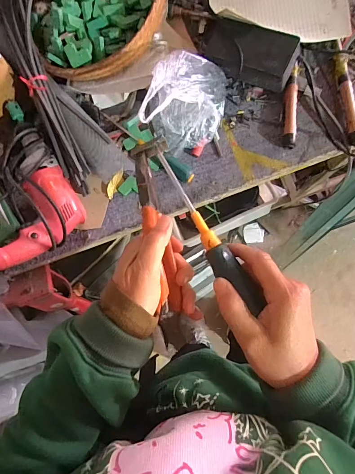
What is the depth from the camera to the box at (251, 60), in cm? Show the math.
Opposite edges: (203, 36), (295, 62)
Real span parallel to the image plane ~ 18.3 cm
Span in the image = sqrt((295 - 203)**2 + (62 - 36)**2) = 96 px
Focal length ~ 320 px
Distance = focal length * real span / span in the image = 320 * 18.3 / 96 = 61.0 cm
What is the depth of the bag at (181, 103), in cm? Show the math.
Opposite edges: (202, 57), (168, 153)
Real span parallel to the image plane ~ 18.4 cm
Span in the image = sqrt((202 - 168)**2 + (153 - 57)**2) = 102 px
Distance = focal length * real span / span in the image = 320 * 18.4 / 102 = 57.7 cm
